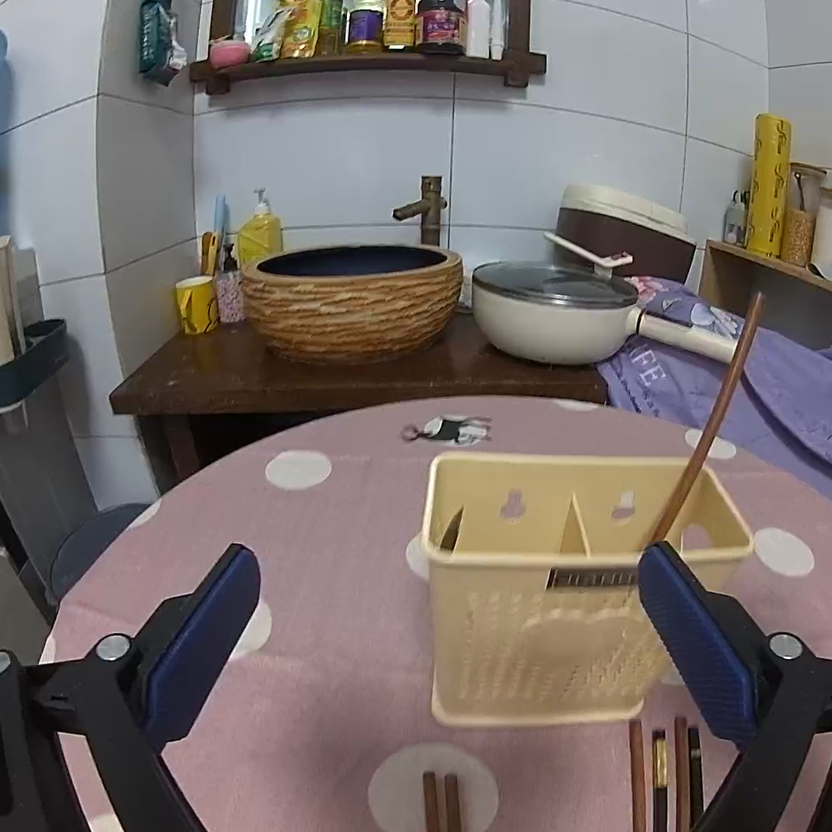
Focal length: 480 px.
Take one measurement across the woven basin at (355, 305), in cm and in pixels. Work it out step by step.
Physical size ~ 34.1 cm
Edges: (243, 306), (456, 302)
Apparent size = sqrt((456 - 243)**2 + (306 - 302)**2) = 213 px
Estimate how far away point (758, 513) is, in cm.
41.5
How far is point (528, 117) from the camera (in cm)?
92.6
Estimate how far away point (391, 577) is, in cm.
35.5
